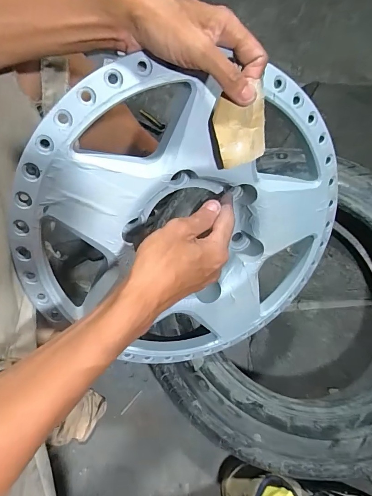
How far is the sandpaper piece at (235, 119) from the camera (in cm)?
32.6
